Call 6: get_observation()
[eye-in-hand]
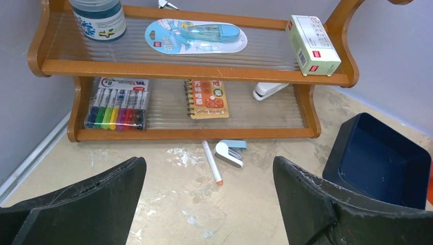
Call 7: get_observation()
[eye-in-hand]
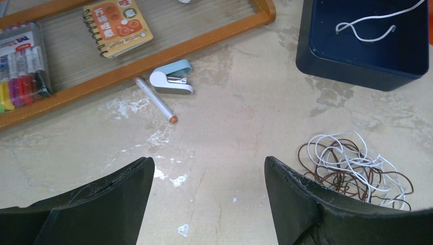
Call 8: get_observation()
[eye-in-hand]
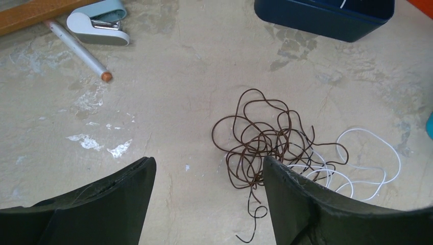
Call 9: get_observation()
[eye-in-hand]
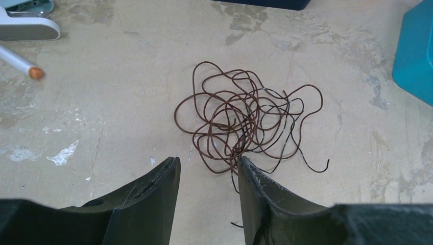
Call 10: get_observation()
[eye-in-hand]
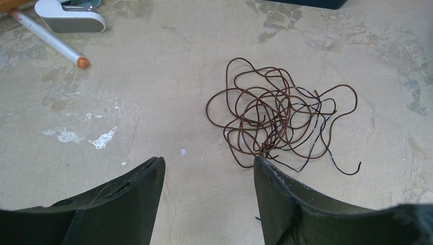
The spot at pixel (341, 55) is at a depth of 12.6 inches.
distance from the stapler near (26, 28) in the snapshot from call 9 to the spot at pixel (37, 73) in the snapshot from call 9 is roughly 1.9 inches
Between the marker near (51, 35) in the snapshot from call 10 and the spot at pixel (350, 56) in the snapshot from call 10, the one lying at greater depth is the spot at pixel (350, 56) in the snapshot from call 10.
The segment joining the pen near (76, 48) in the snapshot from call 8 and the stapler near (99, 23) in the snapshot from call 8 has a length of 1.7 inches.
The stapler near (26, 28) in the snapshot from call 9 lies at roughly 8.9 inches from the camera.
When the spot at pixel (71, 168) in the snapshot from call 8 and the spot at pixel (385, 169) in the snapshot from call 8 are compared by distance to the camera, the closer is the spot at pixel (71, 168) in the snapshot from call 8.
